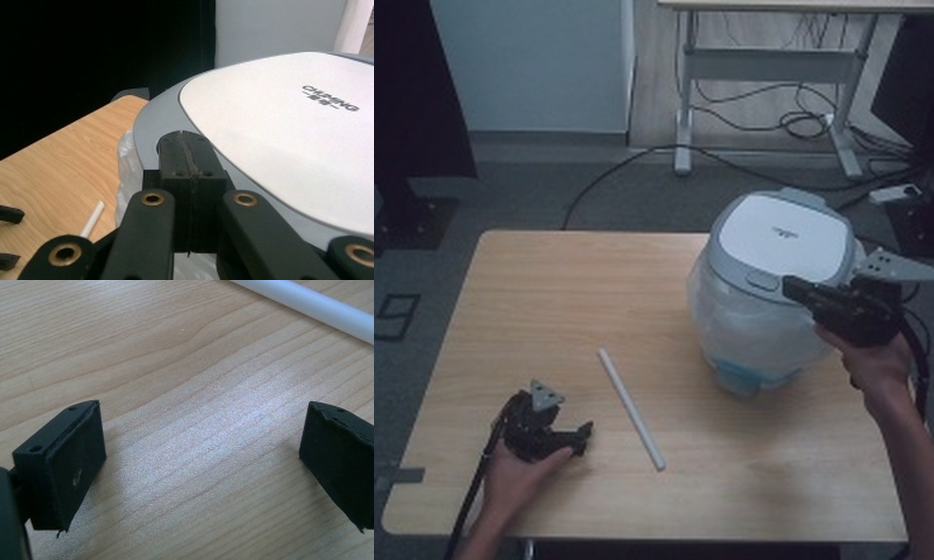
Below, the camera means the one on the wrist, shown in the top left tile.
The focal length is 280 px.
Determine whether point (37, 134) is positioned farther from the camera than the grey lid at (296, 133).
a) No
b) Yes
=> b) Yes
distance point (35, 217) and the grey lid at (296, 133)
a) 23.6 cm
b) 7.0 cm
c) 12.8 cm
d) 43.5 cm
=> d) 43.5 cm
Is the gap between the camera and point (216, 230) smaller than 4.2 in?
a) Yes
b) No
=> a) Yes
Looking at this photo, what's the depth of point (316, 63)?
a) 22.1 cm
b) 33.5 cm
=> a) 22.1 cm
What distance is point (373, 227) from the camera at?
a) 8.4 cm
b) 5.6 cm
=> a) 8.4 cm
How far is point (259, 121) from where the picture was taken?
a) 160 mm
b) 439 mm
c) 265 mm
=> a) 160 mm
